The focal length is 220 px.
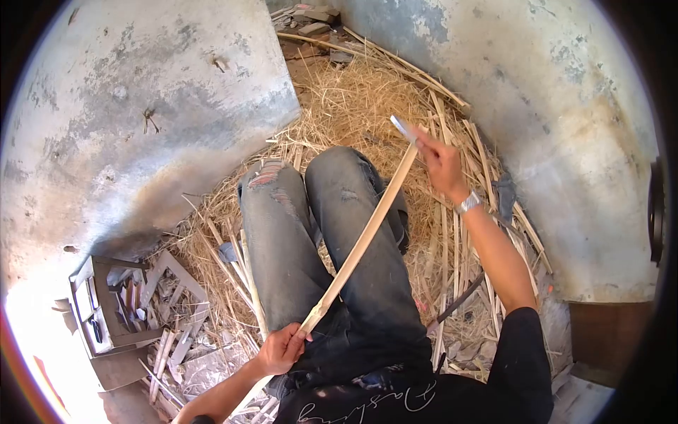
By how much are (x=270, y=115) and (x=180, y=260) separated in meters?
0.78

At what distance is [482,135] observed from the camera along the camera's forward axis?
0.78 m

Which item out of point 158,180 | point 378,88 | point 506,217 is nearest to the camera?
point 158,180

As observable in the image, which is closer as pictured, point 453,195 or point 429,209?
point 453,195

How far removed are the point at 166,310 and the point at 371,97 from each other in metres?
1.40

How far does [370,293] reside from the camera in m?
0.36

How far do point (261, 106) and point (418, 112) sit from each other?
64.2 centimetres

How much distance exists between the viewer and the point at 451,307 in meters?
0.70

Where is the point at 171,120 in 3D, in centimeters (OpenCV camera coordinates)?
(-48.2, -27.6, 48.2)

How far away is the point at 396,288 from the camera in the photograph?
14.43 inches

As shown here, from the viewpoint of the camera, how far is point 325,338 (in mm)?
390

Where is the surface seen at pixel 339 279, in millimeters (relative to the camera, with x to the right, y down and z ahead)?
(14, 113, 353)

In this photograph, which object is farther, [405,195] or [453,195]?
[405,195]

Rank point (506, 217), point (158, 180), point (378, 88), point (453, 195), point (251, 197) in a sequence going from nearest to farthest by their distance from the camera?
point (251, 197), point (453, 195), point (158, 180), point (506, 217), point (378, 88)

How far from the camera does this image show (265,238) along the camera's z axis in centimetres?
32.5

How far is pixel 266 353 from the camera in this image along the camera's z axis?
0.32 metres

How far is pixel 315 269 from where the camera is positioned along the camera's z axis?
0.38 m

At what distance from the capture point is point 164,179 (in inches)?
25.33

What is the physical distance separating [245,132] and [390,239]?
2.208 feet

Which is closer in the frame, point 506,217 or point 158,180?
point 158,180

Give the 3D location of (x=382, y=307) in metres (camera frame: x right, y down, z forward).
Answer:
(0.092, 0.172, 0.362)

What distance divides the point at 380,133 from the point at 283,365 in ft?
2.75

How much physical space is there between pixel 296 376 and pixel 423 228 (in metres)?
0.65
